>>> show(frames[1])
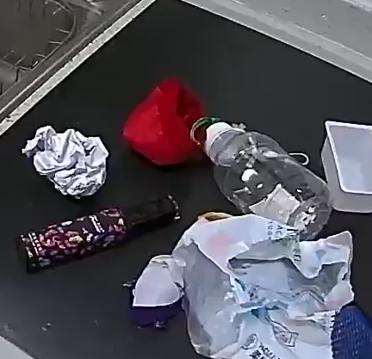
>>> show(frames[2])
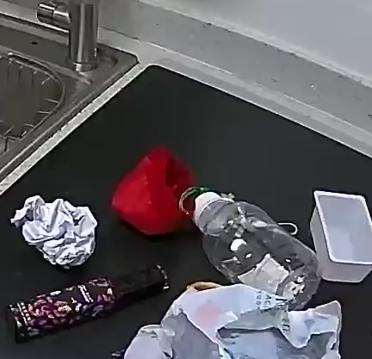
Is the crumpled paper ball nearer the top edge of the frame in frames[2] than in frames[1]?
No
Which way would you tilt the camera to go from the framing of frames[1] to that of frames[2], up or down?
Up
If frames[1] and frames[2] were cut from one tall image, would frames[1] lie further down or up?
Down
